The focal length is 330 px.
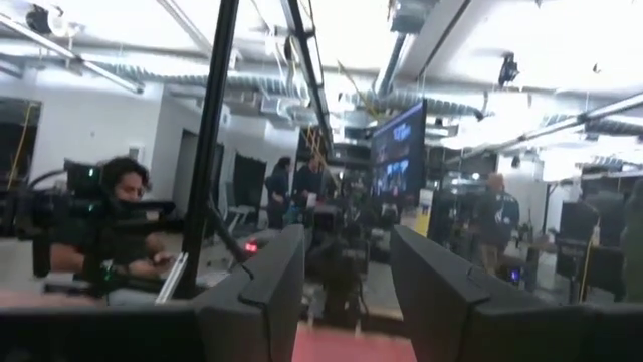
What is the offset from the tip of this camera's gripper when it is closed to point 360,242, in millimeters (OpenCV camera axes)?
(70, 101, 538)

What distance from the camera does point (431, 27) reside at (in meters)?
3.635

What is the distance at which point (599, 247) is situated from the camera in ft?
10.648

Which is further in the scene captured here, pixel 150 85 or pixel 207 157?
pixel 150 85

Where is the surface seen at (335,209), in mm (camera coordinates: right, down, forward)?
(31, 53, 642)

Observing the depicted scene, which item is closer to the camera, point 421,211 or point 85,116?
point 421,211

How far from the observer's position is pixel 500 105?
466.5 cm

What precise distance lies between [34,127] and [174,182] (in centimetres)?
173.3

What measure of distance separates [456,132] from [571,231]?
1.911 m

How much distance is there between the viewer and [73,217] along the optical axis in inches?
29.75

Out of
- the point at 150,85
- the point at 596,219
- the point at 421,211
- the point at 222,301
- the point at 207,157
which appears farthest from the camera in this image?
the point at 150,85

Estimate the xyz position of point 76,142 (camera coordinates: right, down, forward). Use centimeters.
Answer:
(-300.1, -49.7, 398.9)

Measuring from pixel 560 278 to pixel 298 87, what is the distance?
3.869m

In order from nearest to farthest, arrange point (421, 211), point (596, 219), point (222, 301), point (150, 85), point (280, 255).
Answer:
point (222, 301) < point (280, 255) < point (421, 211) < point (596, 219) < point (150, 85)

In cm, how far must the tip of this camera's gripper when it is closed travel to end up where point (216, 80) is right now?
75.2

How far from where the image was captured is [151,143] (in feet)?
13.719

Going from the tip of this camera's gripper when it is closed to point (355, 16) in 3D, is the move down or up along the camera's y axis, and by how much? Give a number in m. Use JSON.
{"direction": "up", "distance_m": 1.798}

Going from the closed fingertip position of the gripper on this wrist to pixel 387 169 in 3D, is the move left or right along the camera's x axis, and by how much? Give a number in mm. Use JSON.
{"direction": "right", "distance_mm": 280}

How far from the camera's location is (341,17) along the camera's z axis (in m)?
3.491

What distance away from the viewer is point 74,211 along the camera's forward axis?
75.3 centimetres

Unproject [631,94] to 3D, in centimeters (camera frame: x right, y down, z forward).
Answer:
(393.6, -111.4, 407.0)

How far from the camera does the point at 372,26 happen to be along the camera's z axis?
3640 millimetres

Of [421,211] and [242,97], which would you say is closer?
[421,211]

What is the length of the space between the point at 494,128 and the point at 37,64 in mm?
6142

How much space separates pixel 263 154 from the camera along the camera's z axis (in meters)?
4.549

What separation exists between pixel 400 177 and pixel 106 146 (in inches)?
161.56

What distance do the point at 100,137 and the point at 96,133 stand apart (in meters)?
0.072
